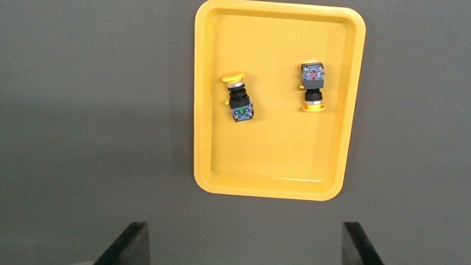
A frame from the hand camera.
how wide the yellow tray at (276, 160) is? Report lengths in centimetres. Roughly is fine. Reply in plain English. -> I'd estimate 26cm.
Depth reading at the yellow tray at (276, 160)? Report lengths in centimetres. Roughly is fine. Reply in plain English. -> I'd say 60cm.
